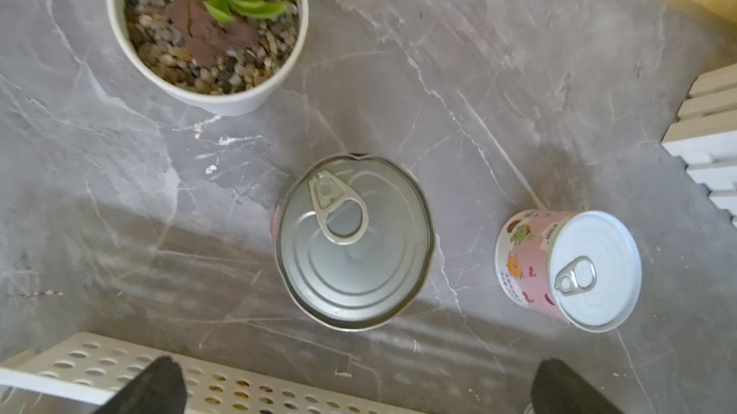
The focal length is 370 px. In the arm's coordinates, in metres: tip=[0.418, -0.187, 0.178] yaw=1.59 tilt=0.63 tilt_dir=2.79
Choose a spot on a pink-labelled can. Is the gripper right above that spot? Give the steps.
Pink-labelled can: at (568, 257)
Where the gripper would land: (313, 311)
Offset right in the image ~ 0.179 m
Offset up in the image ~ 0.012 m
Image right, in the arm's axes = (cos(yaw), sin(yaw)) = (cos(1.59), sin(1.59)) = (-0.019, 1.000)
Image up, in the arm's axes = (-sin(yaw), cos(yaw)) = (-1.000, -0.019)
Move = offset right * image right + offset up * image up = 0.179 * (-0.019, 1.000) + 0.012 * (-1.000, -0.019) = (-0.015, 0.179) m
New position = tip + move = (0.418, -0.187) + (-0.015, 0.179) = (0.403, -0.008) m
Distance to move = sqrt((-0.015)**2 + 0.179**2) = 0.180 m
Lined up (within 0.02 m)? 0.180 >= 0.02, so no
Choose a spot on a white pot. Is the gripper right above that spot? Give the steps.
White pot: at (226, 105)
Where the gripper would land: (313, 311)
Offset right in the image ~ -0.041 m
Offset up in the image ~ 0.090 m
Image right, in the arm's axes = (cos(yaw), sin(yaw)) = (cos(1.59), sin(1.59)) = (-0.019, 1.000)
Image up, in the arm's axes = (-sin(yaw), cos(yaw)) = (-1.000, -0.019)
Move = offset right * image right + offset up * image up = -0.041 * (-0.019, 1.000) + 0.090 * (-1.000, -0.019) = (-0.089, -0.043) m
New position = tip + move = (0.418, -0.187) + (-0.089, -0.043) = (0.329, -0.230) m
Distance to move = sqrt((-0.089)**2 + (-0.043)**2) = 0.099 m
Lined up (within 0.02 m)? 0.099 >= 0.02, so no
